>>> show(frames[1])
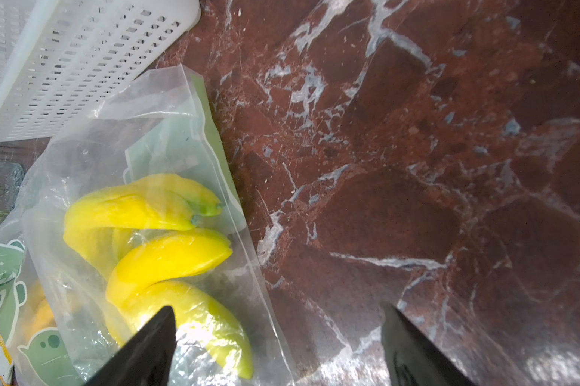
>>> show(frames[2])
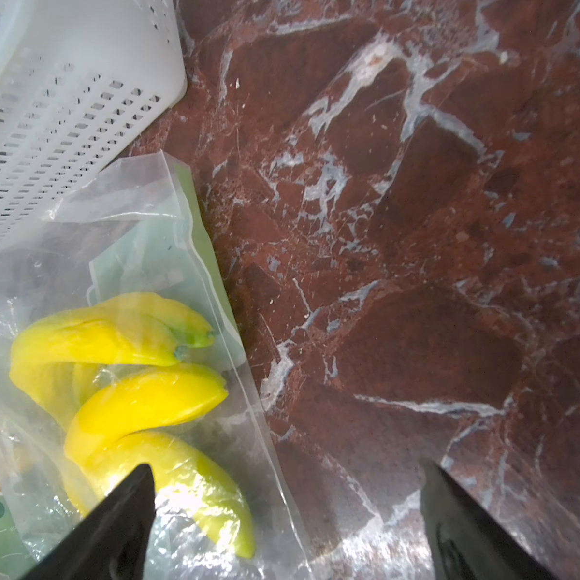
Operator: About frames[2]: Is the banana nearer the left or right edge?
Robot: Left
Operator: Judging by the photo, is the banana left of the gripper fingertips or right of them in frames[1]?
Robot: Left
